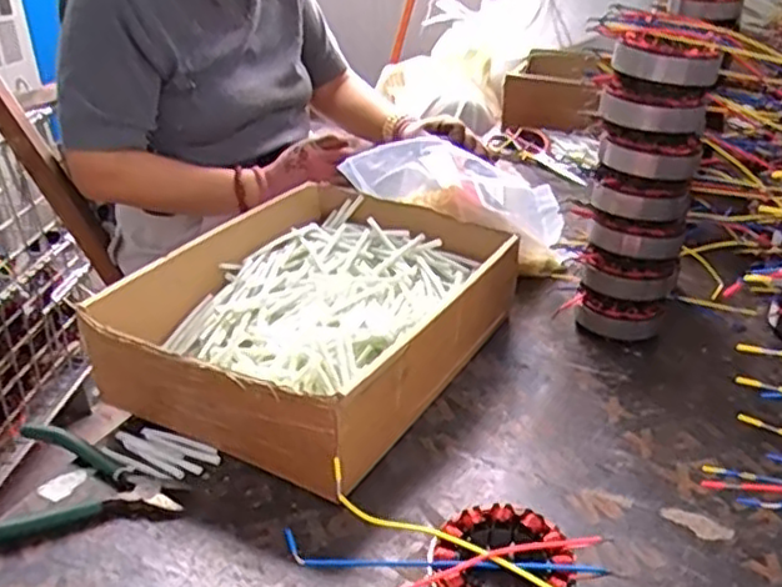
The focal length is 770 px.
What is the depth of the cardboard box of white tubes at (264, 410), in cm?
67.6
